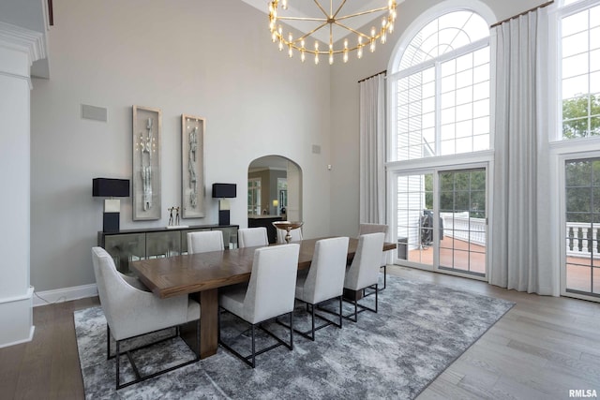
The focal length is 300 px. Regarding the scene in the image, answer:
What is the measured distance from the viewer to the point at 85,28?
4172mm

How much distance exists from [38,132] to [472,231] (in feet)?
21.4

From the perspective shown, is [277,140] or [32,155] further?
[277,140]

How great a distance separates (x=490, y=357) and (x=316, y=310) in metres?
1.73

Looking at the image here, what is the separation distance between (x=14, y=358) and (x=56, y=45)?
3784 millimetres

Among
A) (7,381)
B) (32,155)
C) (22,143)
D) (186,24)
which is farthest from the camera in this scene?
(186,24)

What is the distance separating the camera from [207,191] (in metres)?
5.29

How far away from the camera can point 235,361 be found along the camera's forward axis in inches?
95.0

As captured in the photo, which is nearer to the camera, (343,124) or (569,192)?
(569,192)

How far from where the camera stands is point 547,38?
4.11 metres

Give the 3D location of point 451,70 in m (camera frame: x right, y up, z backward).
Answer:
(2.73, 2.33, -5.37)

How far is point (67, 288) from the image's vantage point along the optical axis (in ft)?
13.2

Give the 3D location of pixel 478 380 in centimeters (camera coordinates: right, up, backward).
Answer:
(131, -133, -219)

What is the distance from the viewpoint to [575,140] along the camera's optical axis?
3.92 m

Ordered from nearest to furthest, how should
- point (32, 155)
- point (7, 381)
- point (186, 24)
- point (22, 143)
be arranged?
point (7, 381) < point (22, 143) < point (32, 155) < point (186, 24)

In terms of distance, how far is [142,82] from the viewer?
15.2 ft

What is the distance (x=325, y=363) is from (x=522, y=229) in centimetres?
365

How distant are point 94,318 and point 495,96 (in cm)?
628

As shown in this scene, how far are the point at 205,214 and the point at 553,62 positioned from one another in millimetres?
5731

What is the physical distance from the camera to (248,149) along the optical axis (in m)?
5.91

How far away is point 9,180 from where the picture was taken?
2.72 metres

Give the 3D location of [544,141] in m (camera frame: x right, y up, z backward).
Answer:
(3.36, 0.80, -4.10)

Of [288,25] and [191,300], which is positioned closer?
[191,300]
